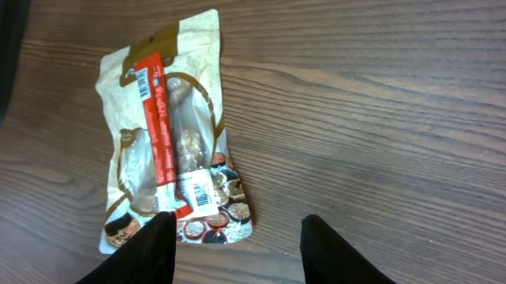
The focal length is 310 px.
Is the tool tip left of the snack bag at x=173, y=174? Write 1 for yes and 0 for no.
0
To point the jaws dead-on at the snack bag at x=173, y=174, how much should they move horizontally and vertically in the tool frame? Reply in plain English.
To line the gripper up with the snack bag at x=173, y=174 in its own frame, it should move 6.0 cm left and 8.6 cm down.
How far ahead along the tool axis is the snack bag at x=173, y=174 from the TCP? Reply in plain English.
To be level with the snack bag at x=173, y=174, the gripper must still advance 15.0 cm.
